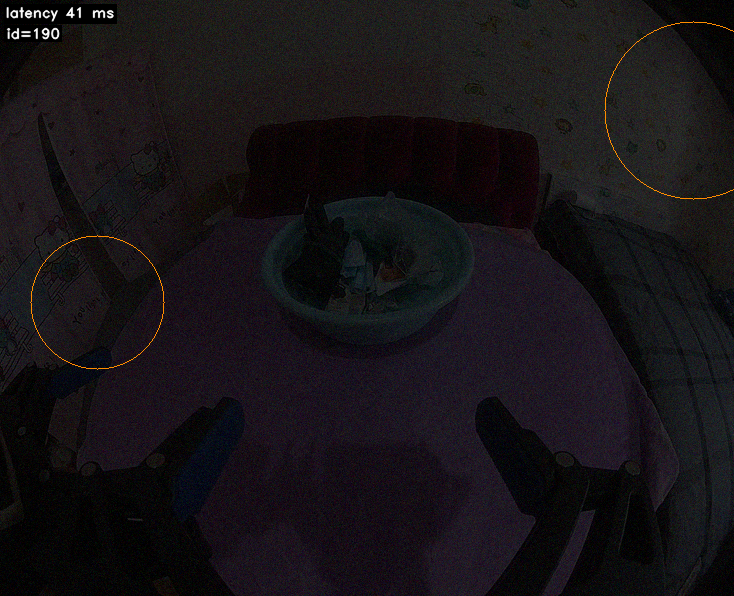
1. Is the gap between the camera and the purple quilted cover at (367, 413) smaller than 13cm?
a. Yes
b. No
b
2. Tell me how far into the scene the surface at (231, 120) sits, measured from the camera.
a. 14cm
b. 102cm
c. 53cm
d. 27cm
b
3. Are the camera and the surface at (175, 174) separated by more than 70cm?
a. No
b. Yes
b
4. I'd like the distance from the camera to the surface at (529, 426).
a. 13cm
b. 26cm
b
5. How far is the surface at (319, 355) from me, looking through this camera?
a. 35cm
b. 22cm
a
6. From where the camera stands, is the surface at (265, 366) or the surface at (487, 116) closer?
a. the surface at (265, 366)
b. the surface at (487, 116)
a
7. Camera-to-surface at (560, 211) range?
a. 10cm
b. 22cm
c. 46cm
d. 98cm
d
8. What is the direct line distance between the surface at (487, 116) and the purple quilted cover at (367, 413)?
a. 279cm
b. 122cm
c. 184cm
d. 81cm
b
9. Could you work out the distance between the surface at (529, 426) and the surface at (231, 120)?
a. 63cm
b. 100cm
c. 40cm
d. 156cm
d
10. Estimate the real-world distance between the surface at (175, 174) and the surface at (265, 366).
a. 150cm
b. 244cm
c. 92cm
a
